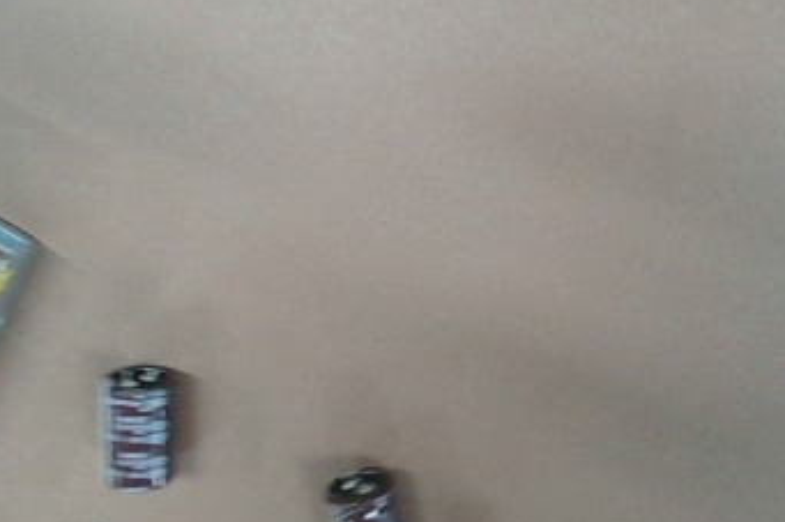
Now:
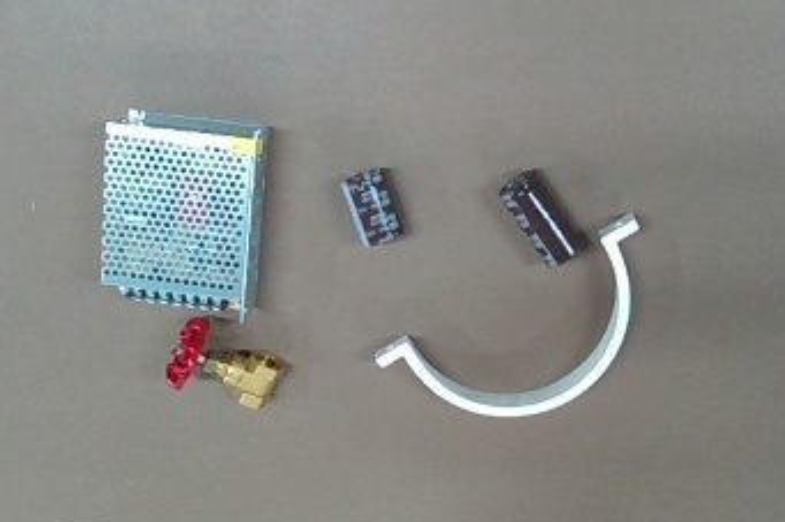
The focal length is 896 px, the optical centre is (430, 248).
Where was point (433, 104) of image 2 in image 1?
[291, 320]
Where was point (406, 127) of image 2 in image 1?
[239, 333]
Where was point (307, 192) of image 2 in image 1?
[62, 354]
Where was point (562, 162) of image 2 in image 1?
[441, 474]
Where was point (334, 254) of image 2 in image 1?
[71, 451]
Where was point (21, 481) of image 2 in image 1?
out of view
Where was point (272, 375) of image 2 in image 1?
out of view
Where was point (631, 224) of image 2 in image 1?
out of view
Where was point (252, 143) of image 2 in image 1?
out of view
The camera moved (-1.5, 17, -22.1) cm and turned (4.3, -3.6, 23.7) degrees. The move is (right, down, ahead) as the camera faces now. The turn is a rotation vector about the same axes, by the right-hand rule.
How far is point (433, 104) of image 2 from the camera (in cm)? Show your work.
Same point in image 1: (291, 320)
Lens distortion: small
Without the rotation = (291, 320) rotated by (-4.3, 3.6, -23.7) degrees = (400, 424)
Shift in y = 424 − 104 = 320 px
Pixels from centre = 424 − 248 = 176 px
Depth = (focal length × move down − pixels from centre × move ahead) ÷ shift = (896 × 17 − 176 × (-22.1)) ÷ 320 = (15232 − (-3889.6)) ÷ 320 = 19121.6 ÷ 320 = 59.8 cm
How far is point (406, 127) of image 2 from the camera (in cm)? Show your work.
Same point in image 1: (239, 333)
Lens distortion: small
Without the rotation = (239, 333) rotated by (-4.3, 3.6, -23.7) degrees = (357, 457)
Shift in y = 457 − 127 = 330 px
Pixels from centre = 457 − 248 = 209 px
Depth = (focal length × move down − pixels from centre × move ahead) ÷ shift = (896 × 17 − 209 × (-22.1)) ÷ 330 = (15232 − (-4618.9)) ÷ 330 = 19850.9 ÷ 330 = 60.2 cm
